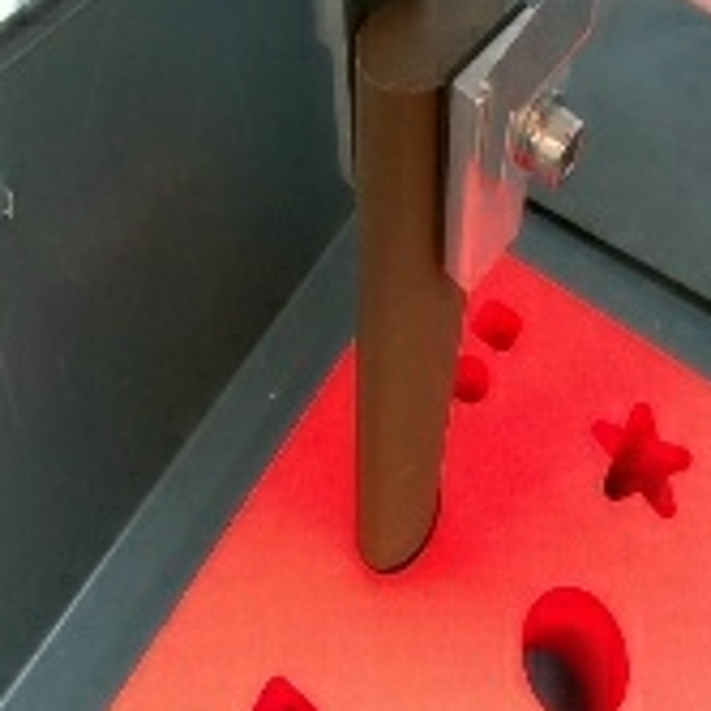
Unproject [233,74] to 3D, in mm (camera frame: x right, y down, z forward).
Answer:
(-52, -91, 289)

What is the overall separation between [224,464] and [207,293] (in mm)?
59

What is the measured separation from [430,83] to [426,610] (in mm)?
151

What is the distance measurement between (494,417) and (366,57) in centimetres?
16.2

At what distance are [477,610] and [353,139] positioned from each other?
0.139 m

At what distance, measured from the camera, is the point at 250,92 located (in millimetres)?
299

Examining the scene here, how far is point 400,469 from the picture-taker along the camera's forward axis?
187 millimetres

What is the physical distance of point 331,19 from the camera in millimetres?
127

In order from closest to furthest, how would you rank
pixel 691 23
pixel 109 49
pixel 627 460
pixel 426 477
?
pixel 426 477, pixel 109 49, pixel 627 460, pixel 691 23

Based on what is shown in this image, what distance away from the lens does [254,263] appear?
0.326m

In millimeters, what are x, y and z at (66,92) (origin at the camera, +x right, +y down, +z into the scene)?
(-100, -69, 235)

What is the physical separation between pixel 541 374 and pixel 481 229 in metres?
0.152

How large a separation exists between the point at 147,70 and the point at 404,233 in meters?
0.166

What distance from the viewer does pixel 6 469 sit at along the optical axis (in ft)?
0.811

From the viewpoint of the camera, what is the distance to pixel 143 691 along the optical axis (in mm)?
216

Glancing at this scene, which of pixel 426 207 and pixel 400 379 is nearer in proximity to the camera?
pixel 426 207

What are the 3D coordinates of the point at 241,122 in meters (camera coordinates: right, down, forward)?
(-0.050, -0.079, 0.300)

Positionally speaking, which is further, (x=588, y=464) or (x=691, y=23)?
(x=691, y=23)

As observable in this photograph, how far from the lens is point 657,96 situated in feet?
1.110

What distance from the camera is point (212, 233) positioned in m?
0.301

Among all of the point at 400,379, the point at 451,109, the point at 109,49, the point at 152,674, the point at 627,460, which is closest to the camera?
the point at 451,109

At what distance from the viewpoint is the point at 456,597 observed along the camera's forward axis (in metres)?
0.228
